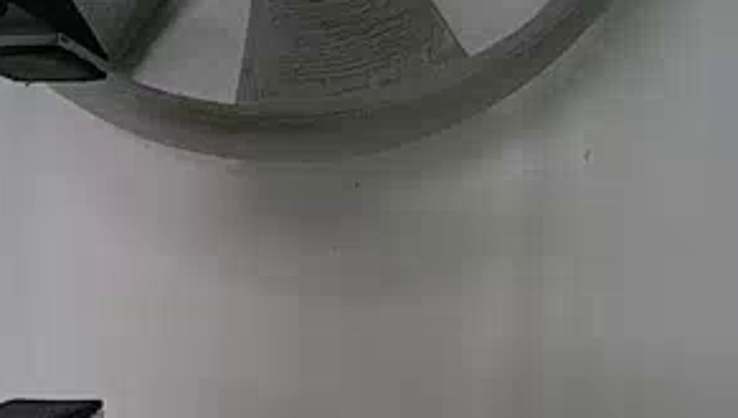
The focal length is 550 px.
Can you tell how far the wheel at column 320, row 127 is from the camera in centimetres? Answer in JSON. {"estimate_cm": 18.1}
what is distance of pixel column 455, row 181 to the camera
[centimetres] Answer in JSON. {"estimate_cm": 22.5}
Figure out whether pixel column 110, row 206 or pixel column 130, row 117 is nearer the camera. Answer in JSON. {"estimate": "pixel column 130, row 117"}
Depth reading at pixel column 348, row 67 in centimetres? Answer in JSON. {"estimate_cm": 21.9}
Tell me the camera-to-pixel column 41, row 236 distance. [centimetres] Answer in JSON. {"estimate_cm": 22.1}
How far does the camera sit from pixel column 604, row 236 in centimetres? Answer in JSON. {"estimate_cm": 22.2}
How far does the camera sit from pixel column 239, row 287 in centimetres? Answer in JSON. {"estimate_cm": 21.8}
